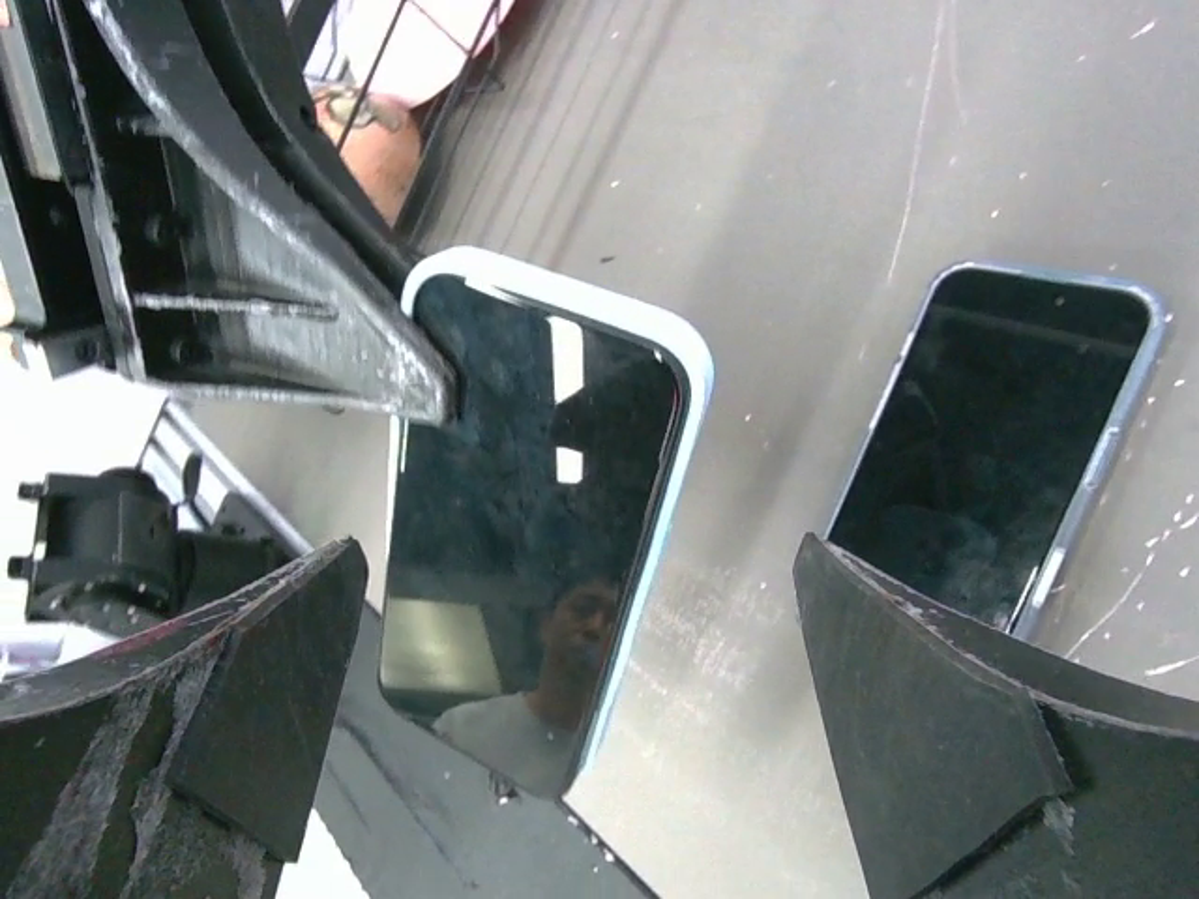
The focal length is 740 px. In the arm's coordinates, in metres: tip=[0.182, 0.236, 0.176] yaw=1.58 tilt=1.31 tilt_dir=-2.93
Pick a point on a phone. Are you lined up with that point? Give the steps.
Phone: at (1021, 369)
Where the gripper would land if lowered straight down: (625, 568)
Gap right in the picture ≈ 0.074 m
Gap up in the picture ≈ 0.082 m
Picture right, in the arm's axes = (cos(yaw), sin(yaw)) = (cos(1.58), sin(1.58)) = (-0.009, 1.000)
Picture up, in the arm's axes = (-sin(yaw), cos(yaw)) = (-1.000, -0.009)
Move = gap right × picture right + gap up × picture up = 0.074 × (-0.009, 1.000) + 0.082 × (-1.000, -0.009) = (-0.083, 0.073) m
Goal = tip + move = (0.182, 0.236) + (-0.083, 0.073) = (0.099, 0.309) m
Length of the move = √((-0.083)² + 0.073²) = 0.111 m
Lined up (within 0.02 m)? 0.111 ≥ 0.02, so no
